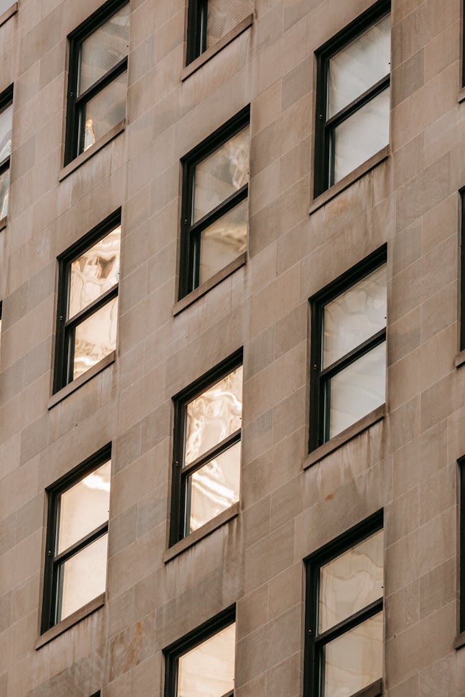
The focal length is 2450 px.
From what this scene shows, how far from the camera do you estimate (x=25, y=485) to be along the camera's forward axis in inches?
1630

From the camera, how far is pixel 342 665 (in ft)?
112

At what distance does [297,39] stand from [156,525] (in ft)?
26.5

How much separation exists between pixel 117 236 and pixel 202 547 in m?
7.12

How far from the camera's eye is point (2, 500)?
41.8m

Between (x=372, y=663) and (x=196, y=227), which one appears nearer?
(x=372, y=663)

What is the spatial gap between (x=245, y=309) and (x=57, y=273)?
19.4 feet

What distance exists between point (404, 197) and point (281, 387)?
345cm

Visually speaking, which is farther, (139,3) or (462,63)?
(139,3)

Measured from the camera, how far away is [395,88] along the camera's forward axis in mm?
36656

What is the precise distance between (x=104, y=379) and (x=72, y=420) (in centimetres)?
101

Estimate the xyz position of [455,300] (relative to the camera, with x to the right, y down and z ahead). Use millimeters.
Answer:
(3082, -669, 33875)

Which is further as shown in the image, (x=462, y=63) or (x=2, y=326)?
(x=2, y=326)

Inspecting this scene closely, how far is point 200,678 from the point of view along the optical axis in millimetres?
36562

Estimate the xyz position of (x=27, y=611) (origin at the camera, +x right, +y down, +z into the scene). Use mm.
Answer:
(-3369, 4332, 40281)

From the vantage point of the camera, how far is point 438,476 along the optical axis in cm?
3303

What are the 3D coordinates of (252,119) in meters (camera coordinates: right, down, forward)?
(0.32, -3.68, 39.44)

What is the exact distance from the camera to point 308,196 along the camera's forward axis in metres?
37.5

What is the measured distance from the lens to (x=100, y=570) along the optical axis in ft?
130

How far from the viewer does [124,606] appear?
125ft

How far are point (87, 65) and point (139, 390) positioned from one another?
25.8 ft
